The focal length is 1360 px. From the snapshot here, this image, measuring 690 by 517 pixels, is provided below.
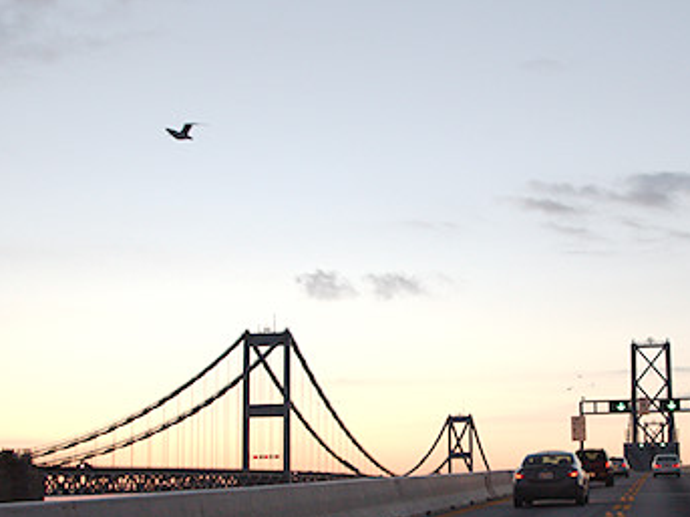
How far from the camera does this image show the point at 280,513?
1971cm

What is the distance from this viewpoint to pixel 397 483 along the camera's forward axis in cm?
2986

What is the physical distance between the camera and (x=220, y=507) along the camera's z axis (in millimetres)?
17188

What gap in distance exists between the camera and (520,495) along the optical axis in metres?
36.2

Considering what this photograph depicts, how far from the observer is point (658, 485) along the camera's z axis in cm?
6181

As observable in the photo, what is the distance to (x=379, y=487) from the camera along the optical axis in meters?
27.7

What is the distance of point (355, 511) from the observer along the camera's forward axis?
24513 mm
